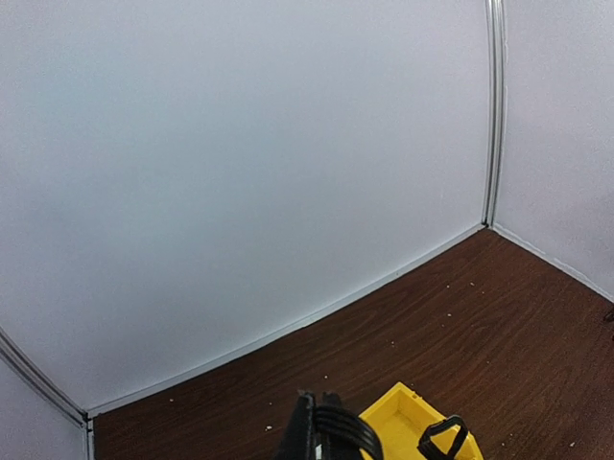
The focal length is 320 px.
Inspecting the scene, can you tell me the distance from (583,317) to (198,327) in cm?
80.0

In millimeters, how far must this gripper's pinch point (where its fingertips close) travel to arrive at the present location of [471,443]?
383

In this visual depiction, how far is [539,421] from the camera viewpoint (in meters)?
0.380

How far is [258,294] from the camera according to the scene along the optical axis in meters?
0.612

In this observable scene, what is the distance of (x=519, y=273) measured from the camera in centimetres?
66.5

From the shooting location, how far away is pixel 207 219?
501mm

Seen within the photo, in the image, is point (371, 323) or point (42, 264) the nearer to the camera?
point (42, 264)

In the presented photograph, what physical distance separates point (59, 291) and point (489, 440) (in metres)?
0.733

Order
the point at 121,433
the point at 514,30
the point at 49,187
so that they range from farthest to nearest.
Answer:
1. the point at 514,30
2. the point at 121,433
3. the point at 49,187

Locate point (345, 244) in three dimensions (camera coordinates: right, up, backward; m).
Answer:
(0.063, -0.010, -0.660)

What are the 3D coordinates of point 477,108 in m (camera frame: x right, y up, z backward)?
(0.395, 0.319, -0.675)

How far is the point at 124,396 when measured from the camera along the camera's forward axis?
0.553m

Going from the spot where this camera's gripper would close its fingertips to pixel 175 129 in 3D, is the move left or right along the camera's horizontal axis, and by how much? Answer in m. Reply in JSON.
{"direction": "left", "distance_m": 0.202}

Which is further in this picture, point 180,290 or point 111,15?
point 180,290

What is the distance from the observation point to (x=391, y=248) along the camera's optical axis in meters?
0.730

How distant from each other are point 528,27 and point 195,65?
2.318 feet

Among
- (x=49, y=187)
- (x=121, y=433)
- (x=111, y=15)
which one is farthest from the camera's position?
(x=121, y=433)

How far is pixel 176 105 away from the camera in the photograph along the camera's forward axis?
0.402 metres

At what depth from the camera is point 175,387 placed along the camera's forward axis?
566mm

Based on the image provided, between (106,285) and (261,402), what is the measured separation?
0.338m

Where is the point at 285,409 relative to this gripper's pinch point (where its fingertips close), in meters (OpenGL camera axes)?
(-0.053, -0.241, -0.413)

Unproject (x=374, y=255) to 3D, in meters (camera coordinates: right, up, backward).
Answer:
(0.133, -0.035, -0.713)

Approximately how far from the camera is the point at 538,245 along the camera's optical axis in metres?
0.738

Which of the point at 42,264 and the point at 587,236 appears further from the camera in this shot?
the point at 587,236

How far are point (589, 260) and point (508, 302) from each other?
0.884ft

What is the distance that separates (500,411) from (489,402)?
26mm

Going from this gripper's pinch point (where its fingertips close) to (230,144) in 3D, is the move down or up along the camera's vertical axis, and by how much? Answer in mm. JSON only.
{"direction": "up", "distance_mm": 199}
